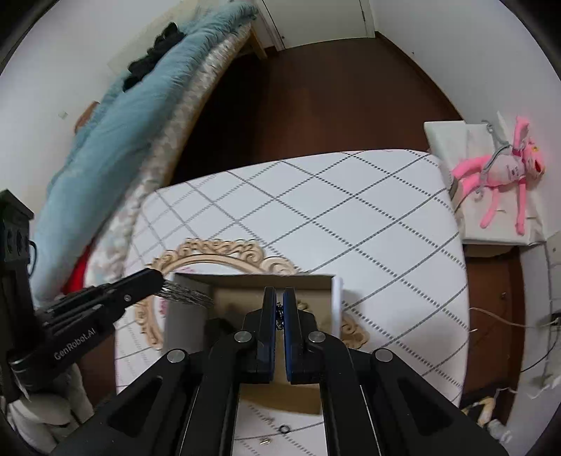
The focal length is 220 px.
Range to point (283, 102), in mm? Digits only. 1074
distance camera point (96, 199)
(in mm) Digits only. 361
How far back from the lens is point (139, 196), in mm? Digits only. 449
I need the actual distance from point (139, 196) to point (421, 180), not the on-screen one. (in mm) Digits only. 577
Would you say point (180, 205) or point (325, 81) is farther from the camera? point (325, 81)
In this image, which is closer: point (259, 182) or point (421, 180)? point (421, 180)
